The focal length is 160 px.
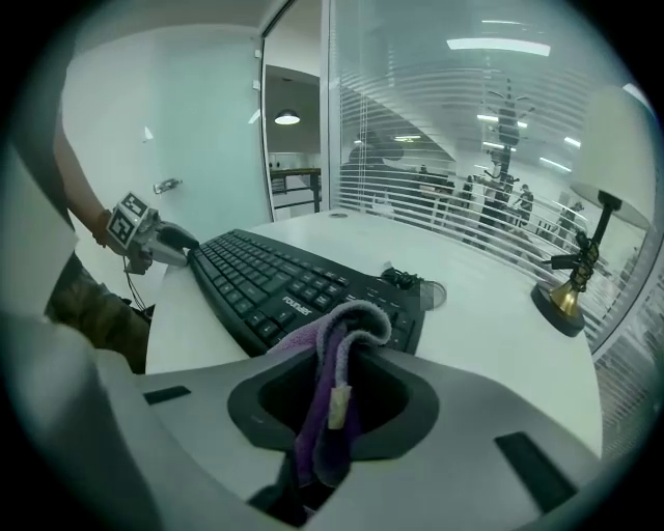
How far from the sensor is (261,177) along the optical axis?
47.49 inches

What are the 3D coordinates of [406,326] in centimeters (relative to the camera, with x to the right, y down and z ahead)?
(6.5, 5.4, 13.0)

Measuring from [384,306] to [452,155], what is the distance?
425 millimetres

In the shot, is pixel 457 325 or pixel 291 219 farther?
pixel 291 219

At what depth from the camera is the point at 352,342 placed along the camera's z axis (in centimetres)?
9.4

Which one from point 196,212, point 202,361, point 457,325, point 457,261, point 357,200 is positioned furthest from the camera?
point 196,212

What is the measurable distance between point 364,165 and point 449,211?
0.332 metres

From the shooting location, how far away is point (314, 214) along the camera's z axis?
1.830ft

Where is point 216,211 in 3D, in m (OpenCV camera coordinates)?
(-0.964, -0.455, 1.063)

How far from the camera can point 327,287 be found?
17.5 centimetres

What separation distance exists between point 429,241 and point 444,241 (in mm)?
50

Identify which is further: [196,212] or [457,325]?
[196,212]

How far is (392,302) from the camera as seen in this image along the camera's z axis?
0.508 feet

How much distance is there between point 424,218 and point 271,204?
4.462ft

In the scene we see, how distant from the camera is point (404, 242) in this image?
343 mm

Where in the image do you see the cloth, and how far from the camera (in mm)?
(353, 324), 102 mm

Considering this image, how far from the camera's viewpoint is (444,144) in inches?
11.38

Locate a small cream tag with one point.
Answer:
(336, 401)

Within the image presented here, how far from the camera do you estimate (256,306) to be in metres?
0.154
